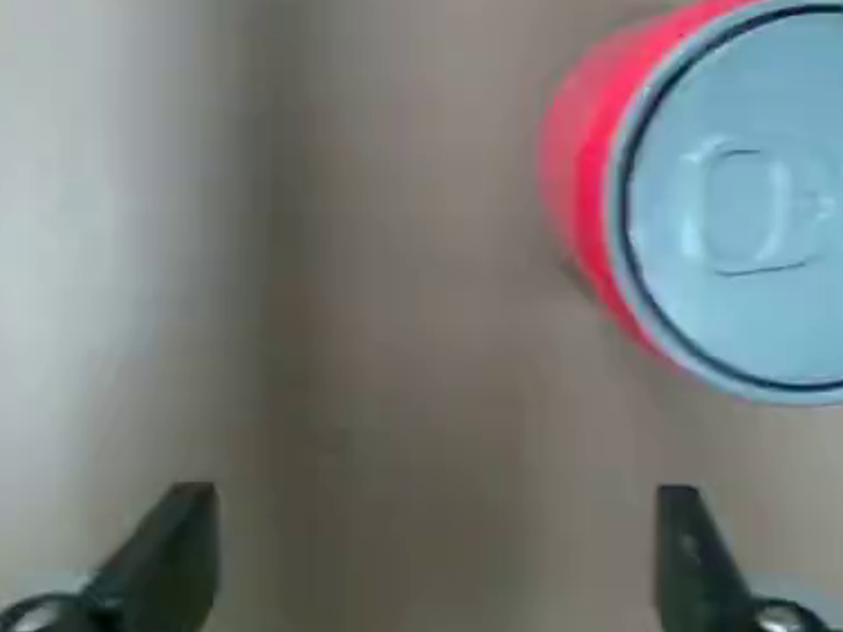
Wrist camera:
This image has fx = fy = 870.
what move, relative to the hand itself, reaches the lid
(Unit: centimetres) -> Right 13.4 cm; up 3.1 cm; forward 19.6 cm.
